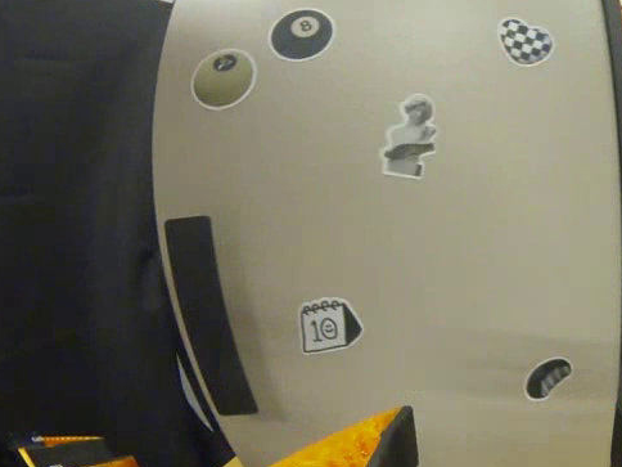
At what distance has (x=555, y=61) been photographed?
9.65 inches

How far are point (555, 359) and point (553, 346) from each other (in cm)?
1.5

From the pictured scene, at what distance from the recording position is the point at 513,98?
0.816 ft

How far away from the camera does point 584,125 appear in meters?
0.250

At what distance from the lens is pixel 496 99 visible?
249 millimetres

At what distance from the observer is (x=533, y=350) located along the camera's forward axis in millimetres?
266

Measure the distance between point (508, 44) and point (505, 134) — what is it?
0.080 m

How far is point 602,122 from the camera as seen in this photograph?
0.816 ft

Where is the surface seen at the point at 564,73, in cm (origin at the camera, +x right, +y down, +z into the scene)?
(17.6, -14.3, 24.6)

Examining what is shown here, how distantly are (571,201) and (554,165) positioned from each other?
0.035 m

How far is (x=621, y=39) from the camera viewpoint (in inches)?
9.28

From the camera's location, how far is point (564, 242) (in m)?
0.259

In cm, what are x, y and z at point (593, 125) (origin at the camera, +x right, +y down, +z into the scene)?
(20.6, -10.0, 24.9)

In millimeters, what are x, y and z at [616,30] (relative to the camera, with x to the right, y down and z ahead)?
(228, -206, 236)

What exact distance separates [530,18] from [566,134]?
0.110 meters

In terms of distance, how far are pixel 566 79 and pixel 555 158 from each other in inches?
2.94

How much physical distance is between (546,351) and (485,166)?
0.562 feet

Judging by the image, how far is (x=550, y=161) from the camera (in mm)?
253
